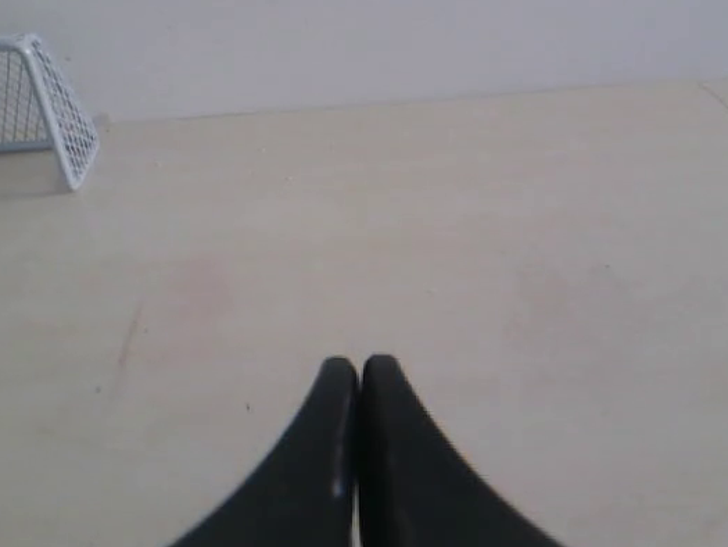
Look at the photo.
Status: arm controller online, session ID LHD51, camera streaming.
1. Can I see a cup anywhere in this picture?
No, there's no cup.
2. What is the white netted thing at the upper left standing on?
A pale beige surface
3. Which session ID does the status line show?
LHD51
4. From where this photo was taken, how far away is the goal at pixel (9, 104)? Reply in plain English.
62.0 centimetres, roughly.
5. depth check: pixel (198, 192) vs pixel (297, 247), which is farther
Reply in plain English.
It would be pixel (198, 192).
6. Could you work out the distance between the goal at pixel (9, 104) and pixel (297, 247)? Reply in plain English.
Straight line: 33.5 centimetres.
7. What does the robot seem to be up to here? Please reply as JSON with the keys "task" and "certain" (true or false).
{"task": "possibly a toy soccer task, since a small goal is in view, but no ball can be seen", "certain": false}
